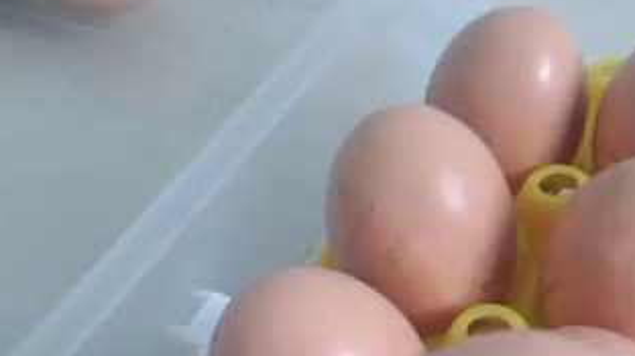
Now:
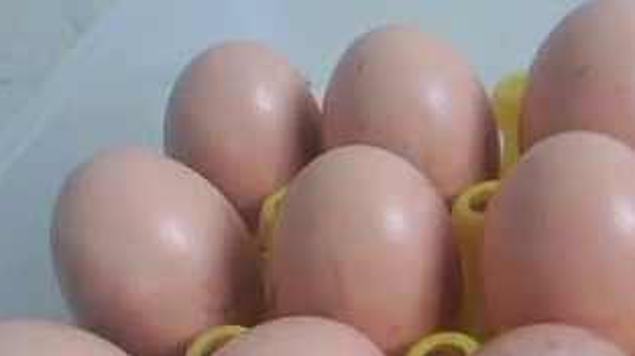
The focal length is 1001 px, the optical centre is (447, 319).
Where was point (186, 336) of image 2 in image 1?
[452, 304]
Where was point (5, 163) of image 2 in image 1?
[289, 90]
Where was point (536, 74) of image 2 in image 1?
out of view
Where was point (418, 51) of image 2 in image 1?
out of view
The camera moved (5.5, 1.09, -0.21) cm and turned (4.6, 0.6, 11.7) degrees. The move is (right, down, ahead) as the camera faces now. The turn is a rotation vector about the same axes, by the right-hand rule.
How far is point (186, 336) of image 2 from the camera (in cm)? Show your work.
Match in image 1: (452, 304)
Lens distortion: small
Without the rotation = (452, 304) rotated by (-4.6, -0.6, -11.7) degrees = (447, 384)
Parallax in x = 447 − 186 = 261 px
Pixels from centre = 447 − 447 = 0 px
Depth = (focal length × move right − pixels from centre × move ahead) ÷ parallax = (1001 × 5.5 − 0 × (-0.21)) ÷ 261 = (5505.5 − 0) ÷ 261 = 5505.5 ÷ 261 = 21.1 cm
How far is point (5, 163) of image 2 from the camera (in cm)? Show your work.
Match in image 1: (289, 90)
Lens distortion: small
Without the rotation = (289, 90) rotated by (-4.6, -0.6, -11.7) degrees = (246, 210)
Parallax in x = 246 − 5 = 241 px
Pixels from centre = 246 − 447 = -201 px
Depth = (focal length × move right − pixels from centre × move ahead) ÷ parallax = (1001 × 5.5 − (-201) × (-0.21)) ÷ 241 = (5505.5 − 42.21) ÷ 241 = 5463.29 ÷ 241 = 22.7 cm
